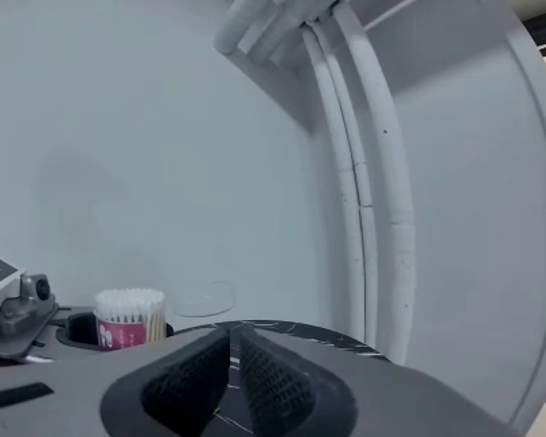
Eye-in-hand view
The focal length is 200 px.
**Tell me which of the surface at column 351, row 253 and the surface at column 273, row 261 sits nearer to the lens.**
surface at column 351, row 253

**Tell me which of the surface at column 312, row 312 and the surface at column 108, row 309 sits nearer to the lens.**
surface at column 108, row 309

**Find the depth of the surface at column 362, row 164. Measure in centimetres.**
76.8

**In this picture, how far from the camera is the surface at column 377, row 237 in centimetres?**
76.6

